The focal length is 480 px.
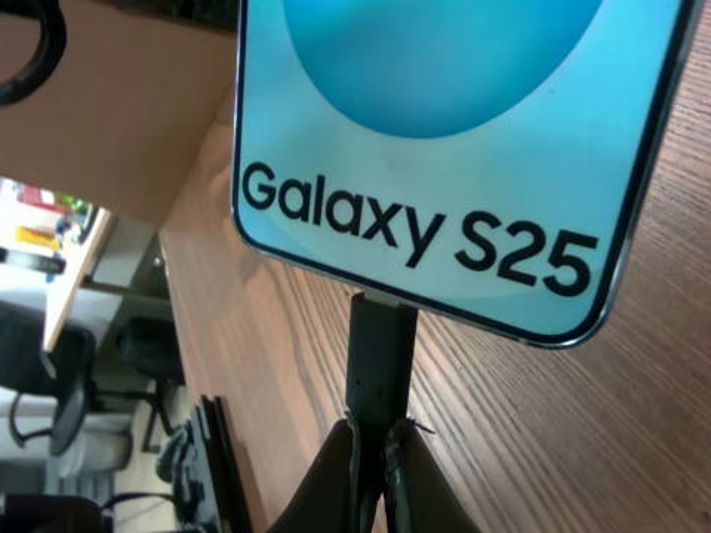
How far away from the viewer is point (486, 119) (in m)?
0.07

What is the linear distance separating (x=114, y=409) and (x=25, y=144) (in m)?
2.39

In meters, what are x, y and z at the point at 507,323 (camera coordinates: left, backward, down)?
(-0.022, -0.068, 0.008)

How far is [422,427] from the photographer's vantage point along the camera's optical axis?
259 mm

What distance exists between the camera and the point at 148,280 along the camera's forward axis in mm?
2308

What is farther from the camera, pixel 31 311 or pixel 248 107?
pixel 31 311

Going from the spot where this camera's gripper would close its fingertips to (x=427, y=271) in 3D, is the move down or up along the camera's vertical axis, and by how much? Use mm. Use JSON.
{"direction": "up", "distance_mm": 34}

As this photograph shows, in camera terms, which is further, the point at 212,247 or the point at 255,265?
the point at 212,247

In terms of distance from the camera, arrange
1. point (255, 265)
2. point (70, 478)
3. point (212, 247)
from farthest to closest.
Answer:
point (70, 478), point (212, 247), point (255, 265)

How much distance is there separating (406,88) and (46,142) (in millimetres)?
723

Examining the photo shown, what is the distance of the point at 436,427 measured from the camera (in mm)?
255

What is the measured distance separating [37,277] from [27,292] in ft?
0.33

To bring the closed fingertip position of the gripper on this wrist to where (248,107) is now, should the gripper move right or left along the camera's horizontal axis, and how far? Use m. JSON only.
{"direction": "left", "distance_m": 0.023}

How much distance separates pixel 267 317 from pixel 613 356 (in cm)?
30.0

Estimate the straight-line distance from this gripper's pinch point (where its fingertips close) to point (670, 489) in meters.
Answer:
0.14

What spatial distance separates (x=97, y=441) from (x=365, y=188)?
3.13 metres

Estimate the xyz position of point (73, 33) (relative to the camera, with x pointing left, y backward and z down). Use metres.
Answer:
(0.341, -0.592, -0.283)

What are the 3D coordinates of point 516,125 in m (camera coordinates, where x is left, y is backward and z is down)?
(-0.022, -0.063, -0.019)

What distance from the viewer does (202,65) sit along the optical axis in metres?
0.66

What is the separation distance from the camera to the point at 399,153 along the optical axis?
0.07m

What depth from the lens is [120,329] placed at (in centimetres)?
242.0

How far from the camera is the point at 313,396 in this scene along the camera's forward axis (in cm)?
34.8

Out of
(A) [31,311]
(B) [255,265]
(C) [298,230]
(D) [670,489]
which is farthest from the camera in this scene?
(A) [31,311]

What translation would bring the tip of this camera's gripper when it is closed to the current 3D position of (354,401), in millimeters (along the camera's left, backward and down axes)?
(4, 6, -10)

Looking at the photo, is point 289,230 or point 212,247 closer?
point 289,230

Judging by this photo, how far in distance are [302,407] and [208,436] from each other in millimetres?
121

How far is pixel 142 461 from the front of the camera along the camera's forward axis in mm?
2665
